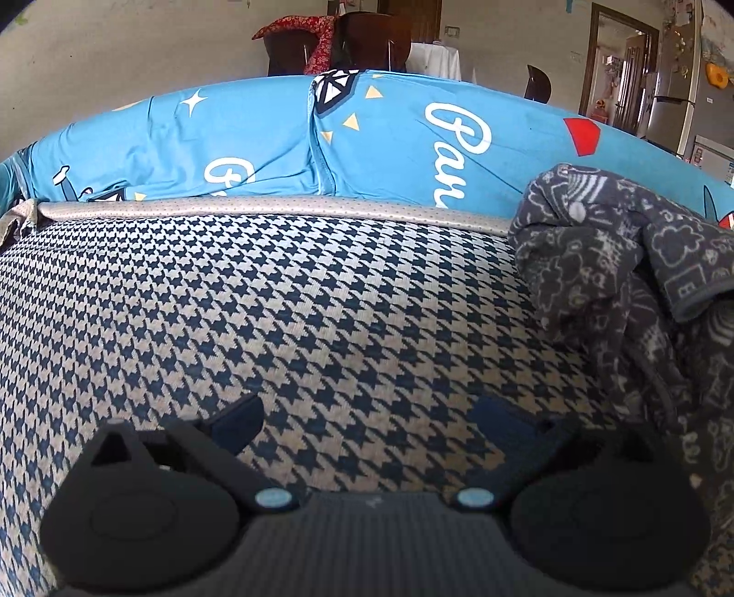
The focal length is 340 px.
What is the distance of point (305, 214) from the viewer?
15.23 inches

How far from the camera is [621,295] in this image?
18.8cm

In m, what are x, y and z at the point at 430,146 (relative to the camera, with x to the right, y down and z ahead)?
(0.067, -0.202, 0.367)

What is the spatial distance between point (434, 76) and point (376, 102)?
1.526m

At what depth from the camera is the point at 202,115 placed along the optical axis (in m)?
0.366

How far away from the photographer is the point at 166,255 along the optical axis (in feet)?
1.052

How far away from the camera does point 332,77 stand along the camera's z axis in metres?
0.353

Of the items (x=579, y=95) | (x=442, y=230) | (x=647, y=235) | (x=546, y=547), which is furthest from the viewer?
(x=579, y=95)

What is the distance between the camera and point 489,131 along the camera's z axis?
351 mm

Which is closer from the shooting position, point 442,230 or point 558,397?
point 558,397

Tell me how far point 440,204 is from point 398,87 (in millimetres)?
158

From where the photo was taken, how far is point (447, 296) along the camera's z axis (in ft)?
0.937

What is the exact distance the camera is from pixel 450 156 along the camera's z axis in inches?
14.56

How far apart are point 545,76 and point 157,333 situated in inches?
109.97

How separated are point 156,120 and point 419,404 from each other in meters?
0.514

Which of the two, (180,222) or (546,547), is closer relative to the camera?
(546,547)

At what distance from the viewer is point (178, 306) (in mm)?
264

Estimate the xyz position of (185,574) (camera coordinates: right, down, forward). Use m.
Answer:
(-0.030, 0.041, 0.036)

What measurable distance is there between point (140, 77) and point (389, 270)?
4.665ft

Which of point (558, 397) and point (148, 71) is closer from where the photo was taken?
point (558, 397)

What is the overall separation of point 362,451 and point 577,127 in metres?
0.448

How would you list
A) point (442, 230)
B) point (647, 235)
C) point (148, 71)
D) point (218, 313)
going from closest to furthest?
point (647, 235)
point (218, 313)
point (442, 230)
point (148, 71)

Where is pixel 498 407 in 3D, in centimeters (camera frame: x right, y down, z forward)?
(4.5, 3.3, 11.5)
